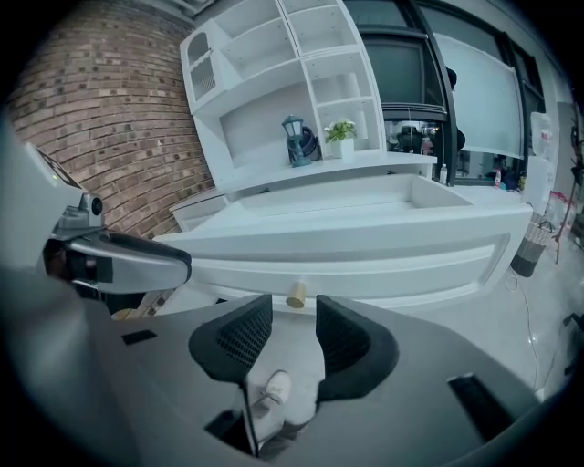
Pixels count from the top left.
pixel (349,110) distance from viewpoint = 23.8in.
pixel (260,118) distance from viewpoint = 32.4in.
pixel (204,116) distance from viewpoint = 27.0in.
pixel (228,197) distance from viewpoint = 17.4in.
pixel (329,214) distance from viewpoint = 14.5in.
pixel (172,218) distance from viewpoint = 26.0in.
